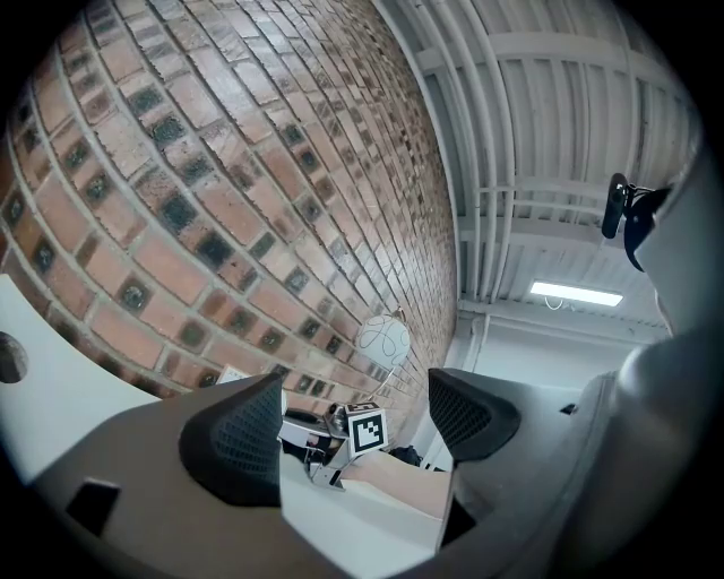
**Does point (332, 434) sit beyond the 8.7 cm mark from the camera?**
yes

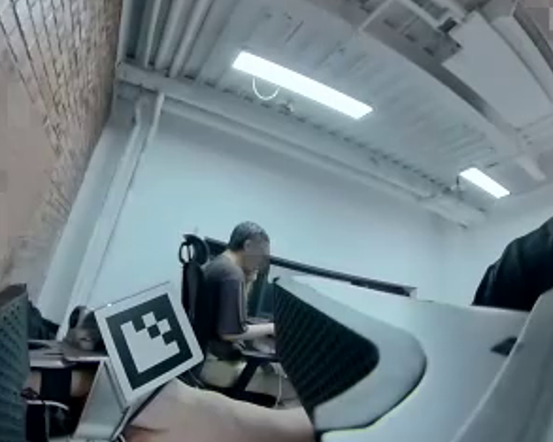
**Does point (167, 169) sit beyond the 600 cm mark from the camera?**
no

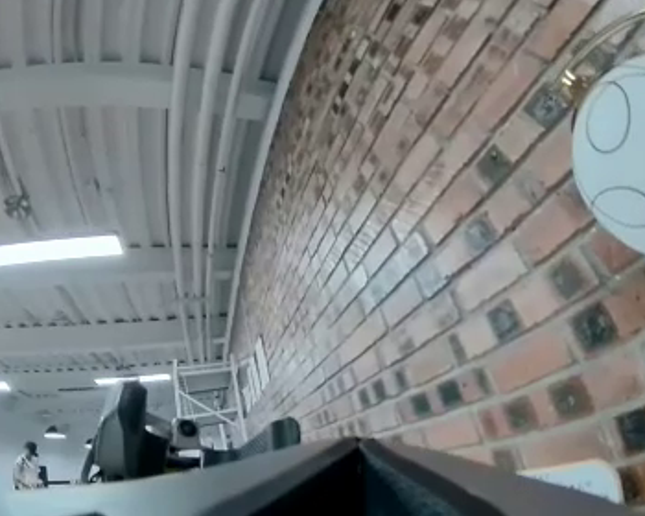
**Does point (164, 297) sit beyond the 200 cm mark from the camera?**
yes

